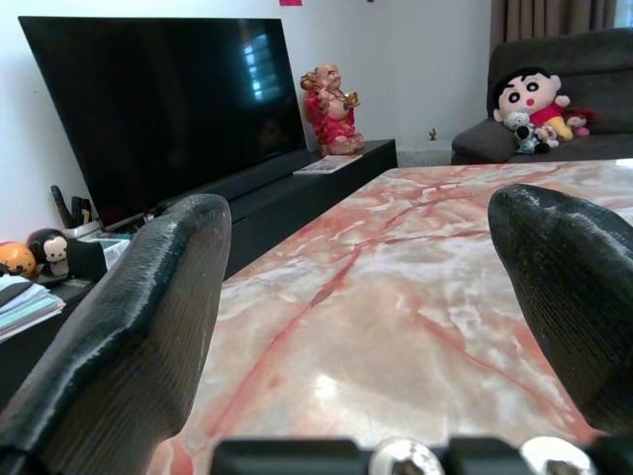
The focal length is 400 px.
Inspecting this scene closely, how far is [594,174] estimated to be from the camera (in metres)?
0.633

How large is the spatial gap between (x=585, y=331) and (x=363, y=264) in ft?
1.312

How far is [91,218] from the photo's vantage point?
116.6 centimetres

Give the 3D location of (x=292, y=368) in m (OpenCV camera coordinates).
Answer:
(-0.020, 0.107, 0.323)

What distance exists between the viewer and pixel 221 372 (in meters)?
0.330

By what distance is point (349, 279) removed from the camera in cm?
43.9

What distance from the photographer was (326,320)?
374 millimetres

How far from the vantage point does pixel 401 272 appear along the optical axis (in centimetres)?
43.3

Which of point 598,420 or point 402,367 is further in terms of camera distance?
point 402,367

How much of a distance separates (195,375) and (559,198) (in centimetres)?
8.0

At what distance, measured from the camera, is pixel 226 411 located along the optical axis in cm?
29.0

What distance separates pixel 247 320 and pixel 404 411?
18.3 centimetres

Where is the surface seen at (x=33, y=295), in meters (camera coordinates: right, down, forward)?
(-0.614, 0.129, 0.864)

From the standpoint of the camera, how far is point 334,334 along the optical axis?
0.353 meters

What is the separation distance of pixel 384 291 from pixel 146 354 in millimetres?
358

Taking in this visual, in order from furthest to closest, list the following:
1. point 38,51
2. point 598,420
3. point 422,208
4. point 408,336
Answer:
point 38,51 > point 422,208 > point 408,336 > point 598,420

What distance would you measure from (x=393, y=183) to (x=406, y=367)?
0.544 m

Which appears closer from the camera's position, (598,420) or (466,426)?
(598,420)

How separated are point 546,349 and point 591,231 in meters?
0.028

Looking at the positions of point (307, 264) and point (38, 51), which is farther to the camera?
point (38, 51)

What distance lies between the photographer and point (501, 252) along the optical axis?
9.6cm

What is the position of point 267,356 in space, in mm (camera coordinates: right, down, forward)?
(-42, 102, 340)

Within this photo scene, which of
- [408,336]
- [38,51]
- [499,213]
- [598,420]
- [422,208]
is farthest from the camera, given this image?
[38,51]
